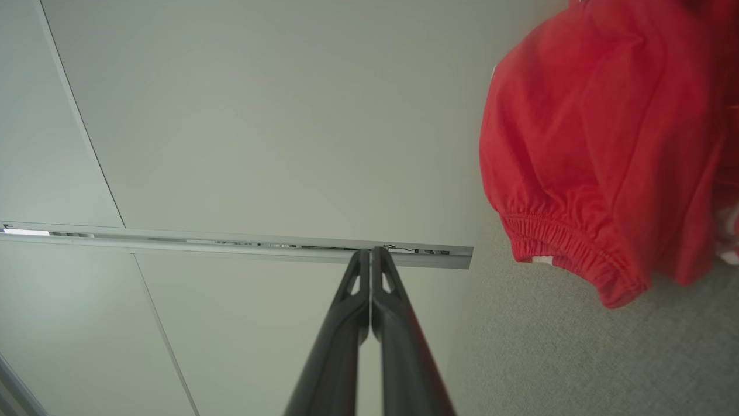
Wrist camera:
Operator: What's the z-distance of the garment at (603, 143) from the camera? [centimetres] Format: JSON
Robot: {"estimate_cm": 13.8}
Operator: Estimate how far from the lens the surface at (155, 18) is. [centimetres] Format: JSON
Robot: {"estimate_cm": 60.7}
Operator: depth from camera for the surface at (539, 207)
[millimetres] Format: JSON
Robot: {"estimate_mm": 193}
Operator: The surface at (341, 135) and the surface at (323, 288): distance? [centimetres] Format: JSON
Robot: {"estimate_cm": 44.5}
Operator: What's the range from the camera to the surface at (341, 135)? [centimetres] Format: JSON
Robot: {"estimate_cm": 68.9}
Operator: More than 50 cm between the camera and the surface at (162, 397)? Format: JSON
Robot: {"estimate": true}
